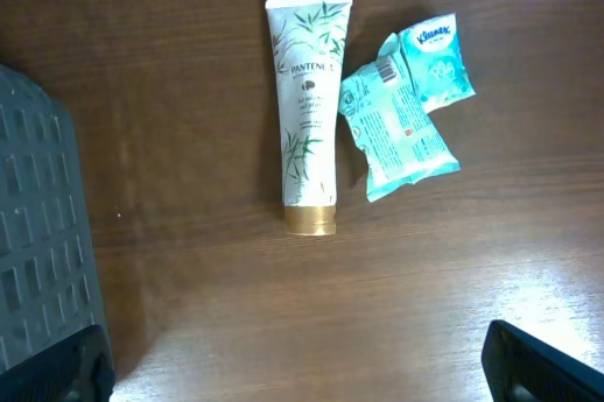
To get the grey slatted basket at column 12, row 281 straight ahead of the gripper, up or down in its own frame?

down

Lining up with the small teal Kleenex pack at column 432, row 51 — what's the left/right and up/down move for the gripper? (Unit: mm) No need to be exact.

right: 113, up: 52

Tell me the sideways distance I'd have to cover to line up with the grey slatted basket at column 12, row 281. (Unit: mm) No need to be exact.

left: 185

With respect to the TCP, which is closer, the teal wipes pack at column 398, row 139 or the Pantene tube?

teal wipes pack

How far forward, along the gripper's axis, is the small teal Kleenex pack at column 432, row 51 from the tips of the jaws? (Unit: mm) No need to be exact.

278

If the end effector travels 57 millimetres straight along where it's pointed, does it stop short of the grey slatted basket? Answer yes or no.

yes

